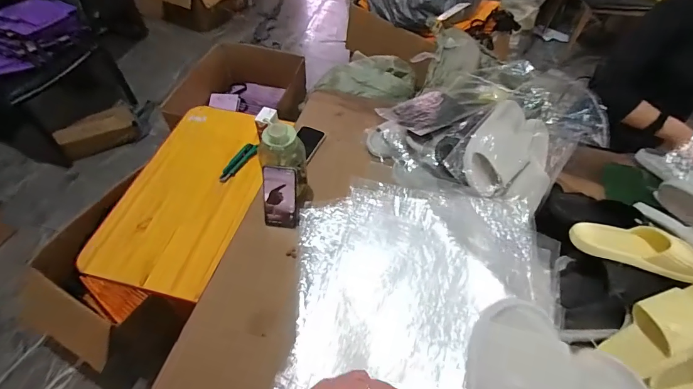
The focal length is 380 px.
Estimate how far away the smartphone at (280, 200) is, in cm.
86.6
